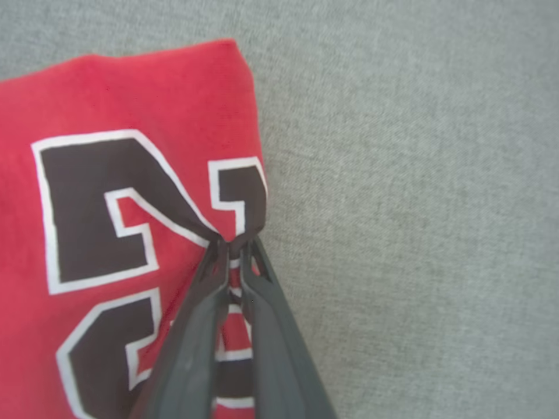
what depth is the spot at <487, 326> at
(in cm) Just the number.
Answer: 12.7
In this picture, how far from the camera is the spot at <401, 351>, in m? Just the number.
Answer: 0.118
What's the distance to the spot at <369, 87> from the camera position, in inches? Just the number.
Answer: 5.0
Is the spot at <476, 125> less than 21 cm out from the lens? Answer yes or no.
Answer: Yes.
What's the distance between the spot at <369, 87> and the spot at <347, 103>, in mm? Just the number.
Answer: 13
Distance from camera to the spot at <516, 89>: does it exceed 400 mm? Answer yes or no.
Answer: No.
